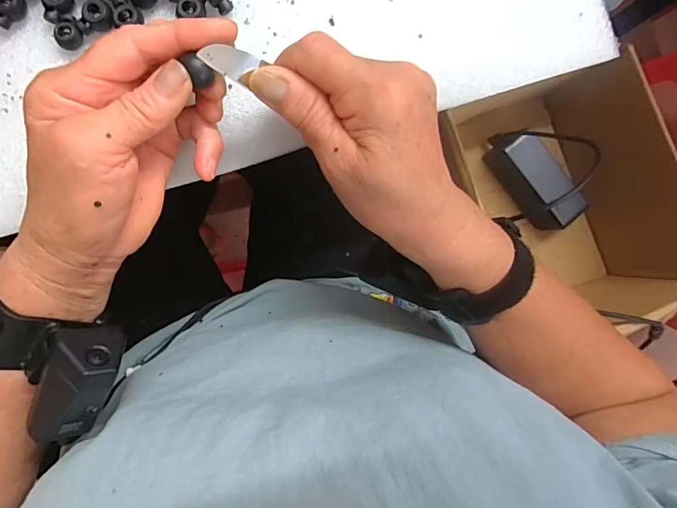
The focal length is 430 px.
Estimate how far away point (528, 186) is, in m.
0.53
